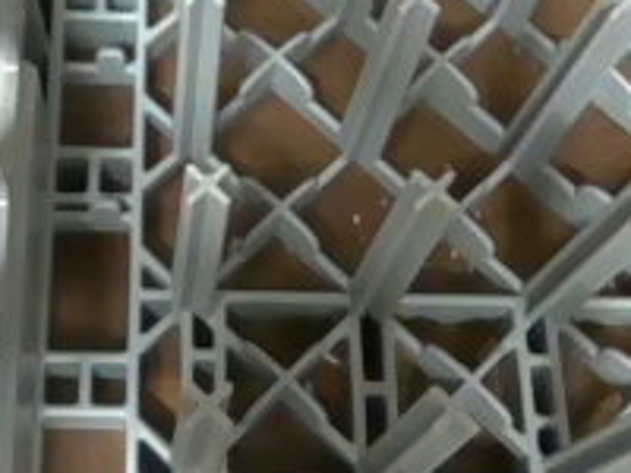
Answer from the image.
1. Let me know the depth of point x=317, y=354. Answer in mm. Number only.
298
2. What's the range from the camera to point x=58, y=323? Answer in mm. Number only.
303
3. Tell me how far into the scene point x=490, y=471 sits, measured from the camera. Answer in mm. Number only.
297
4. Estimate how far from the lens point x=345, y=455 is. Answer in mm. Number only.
290
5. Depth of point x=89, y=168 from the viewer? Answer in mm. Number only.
316
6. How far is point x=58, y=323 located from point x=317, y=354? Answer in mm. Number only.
79
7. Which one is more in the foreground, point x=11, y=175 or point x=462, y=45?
point x=11, y=175
